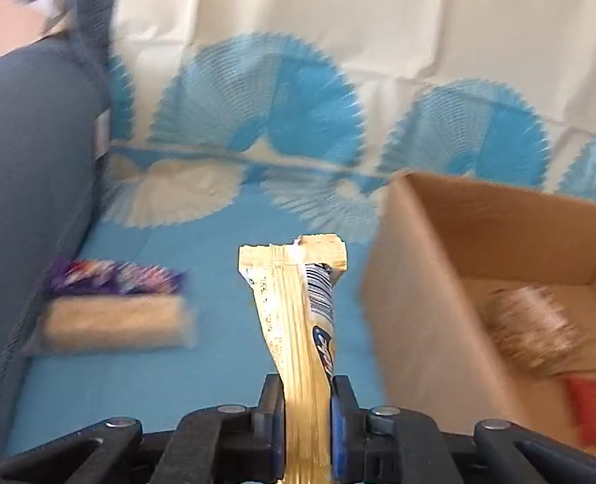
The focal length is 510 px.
**Question:** What's the camera depth reading for the spot at (487, 368)?
a) 230 mm
b) 472 mm
c) 968 mm
d) 1987 mm
**Answer:** a)

**Question:** Depth-wise, which is further back, the spot at (371, 433) or the spot at (438, 346)?
a) the spot at (438, 346)
b) the spot at (371, 433)
**Answer:** a)

**Question:** the spot at (312, 56) further than 400 mm from cam
a) Yes
b) No
**Answer:** a)

**Question:** Give me the depth of the spot at (411, 14).
a) 386 mm
b) 608 mm
c) 957 mm
d) 246 mm
**Answer:** b)

**Question:** Camera-wise, the spot at (99, 445) or the spot at (363, 88), which is closer?
a) the spot at (99, 445)
b) the spot at (363, 88)
**Answer:** a)

**Question:** In the actual world, the spot at (411, 14) is how far from the spot at (312, 56)?
a) 509 mm
b) 145 mm
c) 272 mm
d) 952 mm
**Answer:** b)

